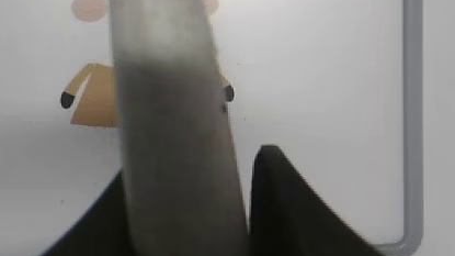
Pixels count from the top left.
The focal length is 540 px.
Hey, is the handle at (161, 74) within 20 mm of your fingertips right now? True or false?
False.
